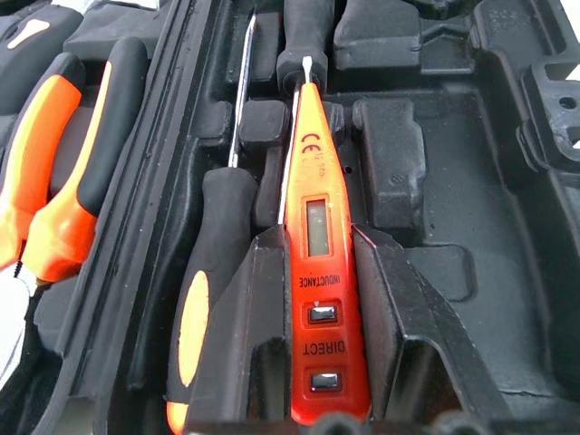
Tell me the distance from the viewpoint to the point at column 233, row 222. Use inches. about 4.5 inches
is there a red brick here no
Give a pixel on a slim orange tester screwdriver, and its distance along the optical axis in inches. column 317, row 264, 3.4 inches
